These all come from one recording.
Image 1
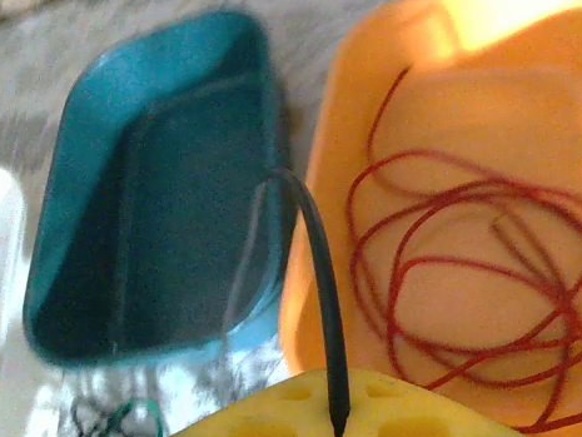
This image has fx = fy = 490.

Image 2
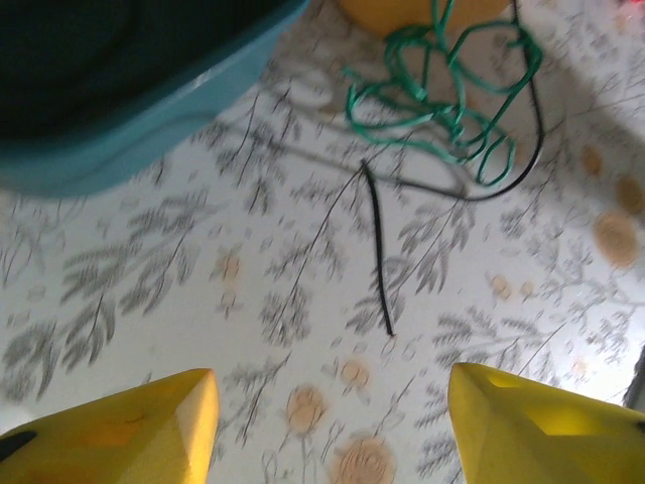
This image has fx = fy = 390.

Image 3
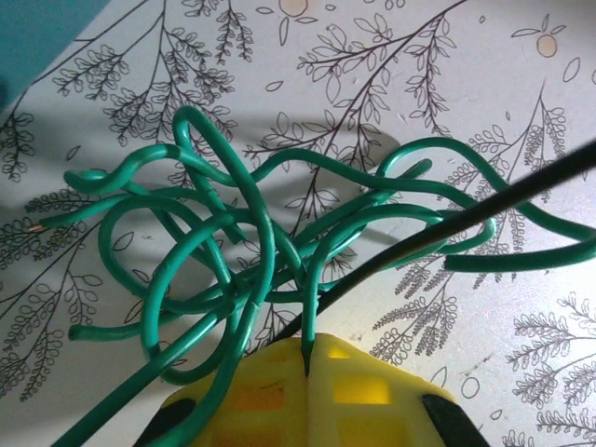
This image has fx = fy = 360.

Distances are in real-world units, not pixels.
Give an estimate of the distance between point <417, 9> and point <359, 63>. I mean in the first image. 4.7 cm
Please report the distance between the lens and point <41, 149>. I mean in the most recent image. 9.4 cm
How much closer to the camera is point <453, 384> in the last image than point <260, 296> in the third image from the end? 13.5 cm
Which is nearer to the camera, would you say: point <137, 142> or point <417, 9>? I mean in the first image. point <417, 9>
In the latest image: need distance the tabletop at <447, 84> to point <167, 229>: 9.7 cm
